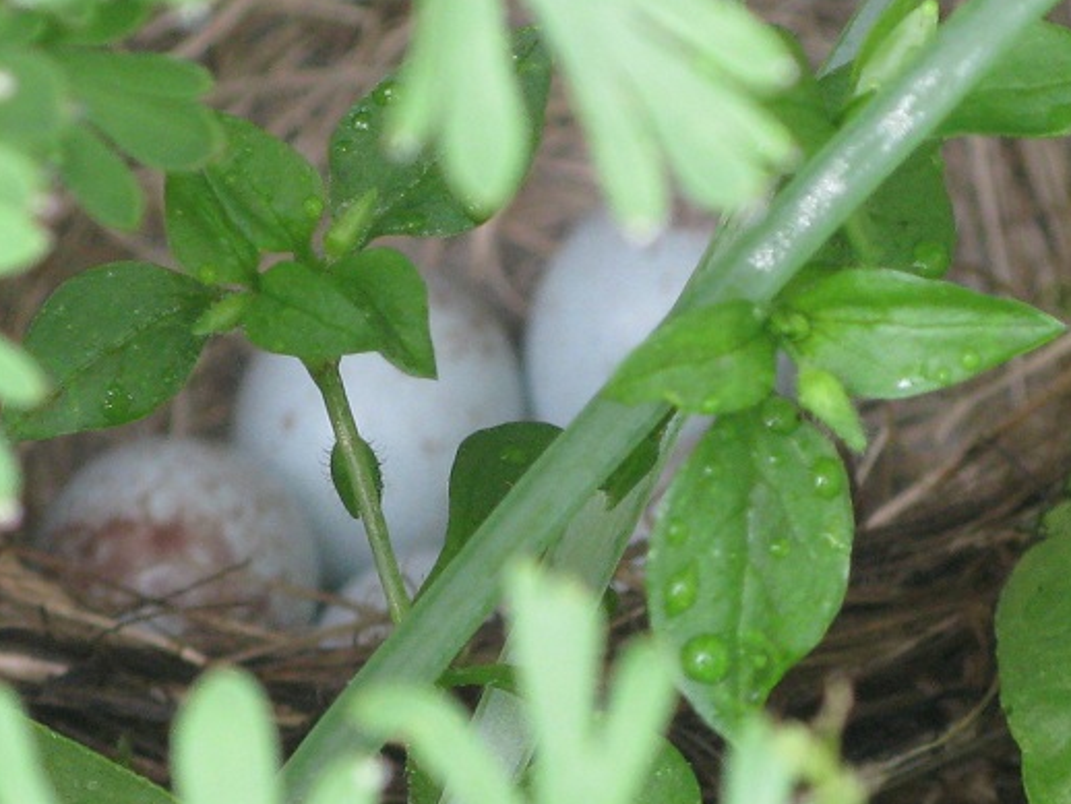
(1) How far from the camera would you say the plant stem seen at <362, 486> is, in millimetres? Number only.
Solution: 118
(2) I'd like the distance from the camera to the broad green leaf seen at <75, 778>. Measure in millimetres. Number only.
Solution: 124
